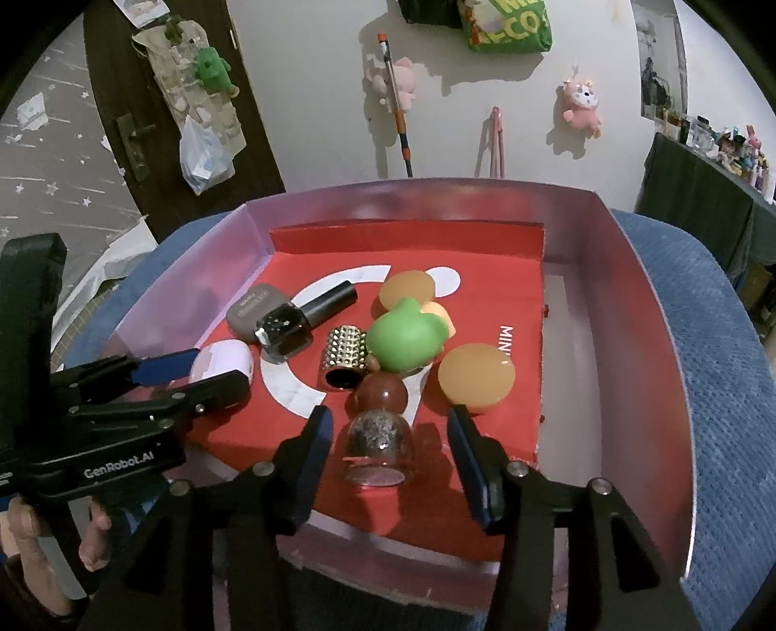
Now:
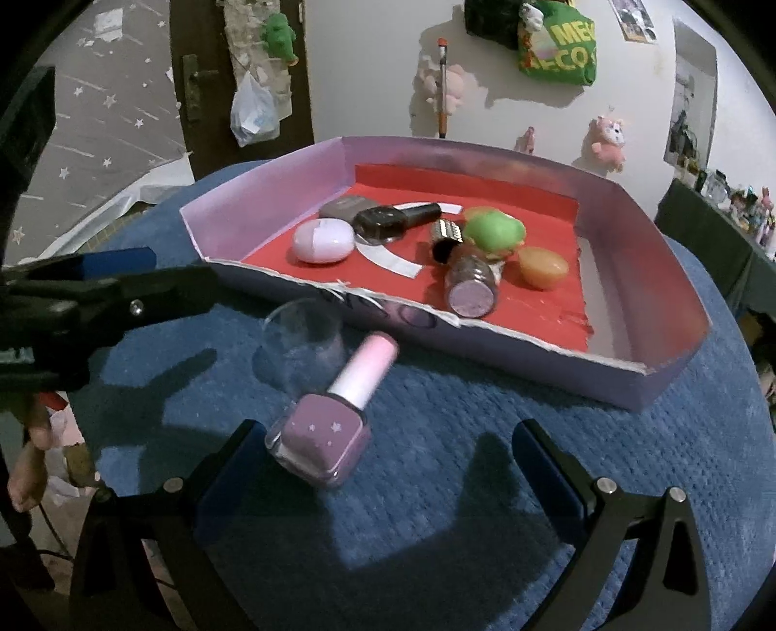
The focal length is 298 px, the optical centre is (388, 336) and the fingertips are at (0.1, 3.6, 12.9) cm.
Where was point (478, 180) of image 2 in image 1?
[415, 223]
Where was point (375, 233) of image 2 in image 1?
[274, 349]
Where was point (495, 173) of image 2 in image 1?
[435, 210]
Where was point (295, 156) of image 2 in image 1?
[201, 243]
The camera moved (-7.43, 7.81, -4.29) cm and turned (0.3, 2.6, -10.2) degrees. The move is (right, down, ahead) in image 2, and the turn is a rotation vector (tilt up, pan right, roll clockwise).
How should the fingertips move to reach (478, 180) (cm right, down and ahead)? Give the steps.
Same point in image 1: (415, 223)
Lens distortion: too large to triangulate
Depth ≈ 27.0 cm
Right of the camera ≈ 9.4 cm
Down from the camera ≈ -16.3 cm
From the fingertips = (right, down, depth) − fingertips = (9.4, -16.3, 27.0) − (0.1, 3.6, 12.9) = (9.3, -19.9, 14.1) cm
Is that point where the fingertips would close? no
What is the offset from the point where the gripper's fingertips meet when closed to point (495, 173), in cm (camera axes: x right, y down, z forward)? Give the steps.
Same point in image 1: (435, 210)
Lens distortion: too large to triangulate
Depth ≈ 25.9 cm
Right of the camera ≈ 11.0 cm
Down from the camera ≈ -16.8 cm
From the fingertips = (right, down, depth) − fingertips = (11.0, -16.8, 25.9) − (0.1, 3.6, 12.9) = (10.9, -20.4, 13.0) cm
Is that point where the fingertips would close? no
